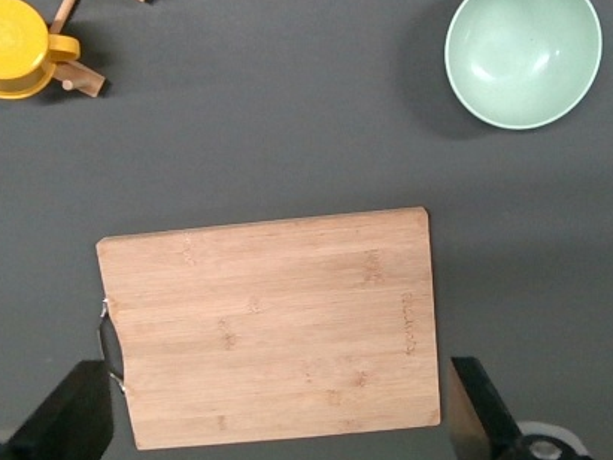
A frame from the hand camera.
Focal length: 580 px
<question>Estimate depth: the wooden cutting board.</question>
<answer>roughly 0.591m</answer>
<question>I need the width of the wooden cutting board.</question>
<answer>roughly 0.323m</answer>
